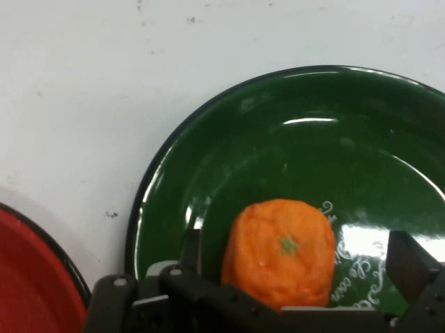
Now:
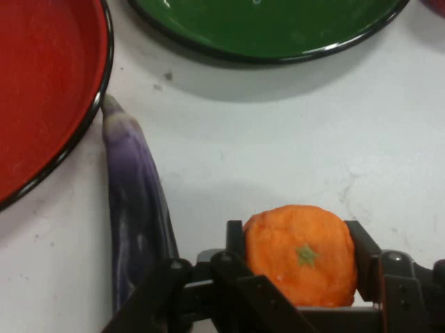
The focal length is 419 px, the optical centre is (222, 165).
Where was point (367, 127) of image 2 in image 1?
out of view
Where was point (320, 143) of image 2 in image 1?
out of view
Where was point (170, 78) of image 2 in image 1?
out of view
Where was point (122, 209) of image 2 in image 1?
out of view
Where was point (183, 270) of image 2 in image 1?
on the gripper
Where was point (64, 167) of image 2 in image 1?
out of view
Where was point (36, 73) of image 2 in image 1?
out of view
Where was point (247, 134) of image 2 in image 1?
out of view
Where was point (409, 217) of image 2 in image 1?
out of view
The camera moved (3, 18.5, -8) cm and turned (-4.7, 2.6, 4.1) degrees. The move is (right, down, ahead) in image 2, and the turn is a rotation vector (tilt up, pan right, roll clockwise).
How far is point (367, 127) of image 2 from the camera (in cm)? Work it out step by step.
In image 1: out of view, so can't triangulate
Depth by eye ≈ 27.5 cm
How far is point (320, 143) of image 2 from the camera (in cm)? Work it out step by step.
In image 1: out of view, so can't triangulate
Depth by eye ≈ 27.1 cm
